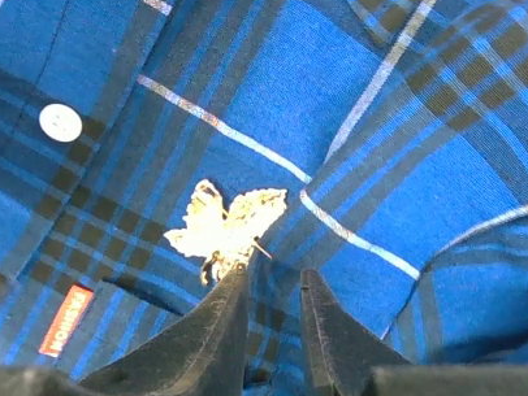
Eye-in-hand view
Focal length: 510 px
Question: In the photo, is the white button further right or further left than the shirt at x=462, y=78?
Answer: left

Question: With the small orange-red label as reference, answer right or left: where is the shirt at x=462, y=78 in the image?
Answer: right

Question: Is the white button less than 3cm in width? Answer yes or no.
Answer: yes

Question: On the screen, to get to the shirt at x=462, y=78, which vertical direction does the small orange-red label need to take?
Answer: up

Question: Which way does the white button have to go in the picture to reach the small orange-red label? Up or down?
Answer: down

